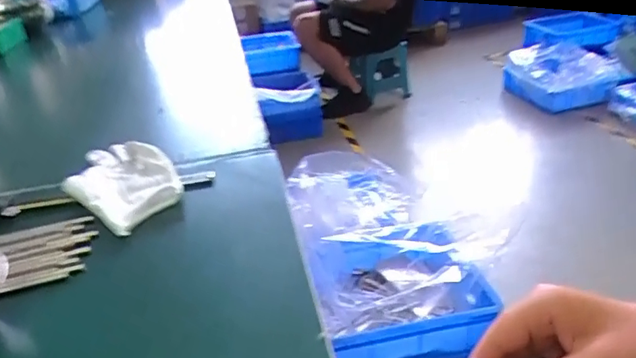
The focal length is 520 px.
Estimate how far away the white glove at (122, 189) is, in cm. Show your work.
Edge pixels: (89, 151), (160, 211)
Physical size: about 9.9 cm
Apparent size = sqrt((160 - 89)^2 + (211 - 151)^2) = 93 px
Depth = focal length * physical size / apparent size = 520 * 9.9 / 93 = 55.4 cm
